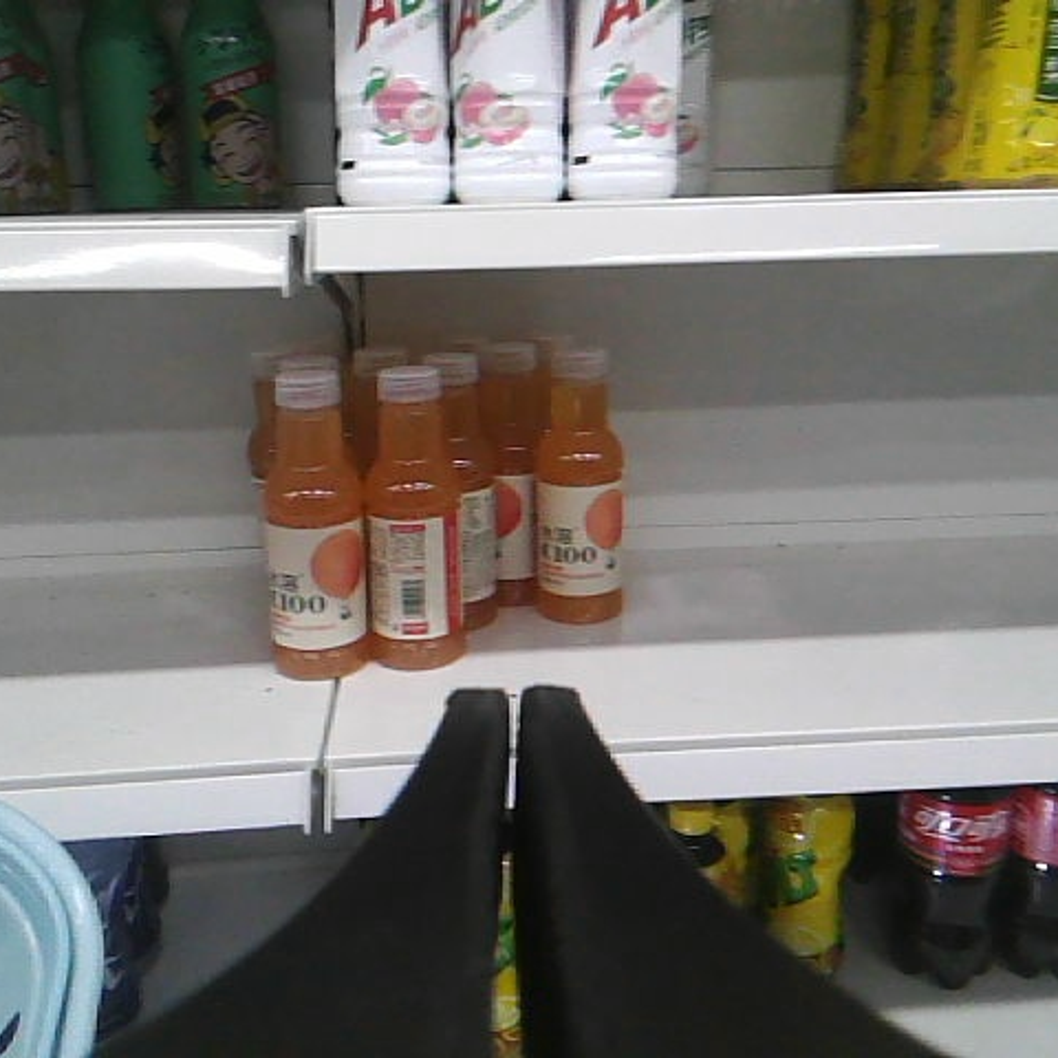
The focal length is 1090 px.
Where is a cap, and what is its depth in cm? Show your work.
Position in the image: (400, 384)
Endpoints: (380, 384), (439, 384)
Span in pixels = 439 − 380 = 59 px
Physical span ≈ 3.7 cm
Depth = focal length × physical span ÷ span in pixels = 1090 × 3.7 ÷ 59 = 68.4 cm
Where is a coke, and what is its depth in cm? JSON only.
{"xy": [953, 832], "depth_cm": 80.4}
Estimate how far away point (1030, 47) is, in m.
0.607
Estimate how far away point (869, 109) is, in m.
0.801
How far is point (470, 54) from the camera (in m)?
0.591
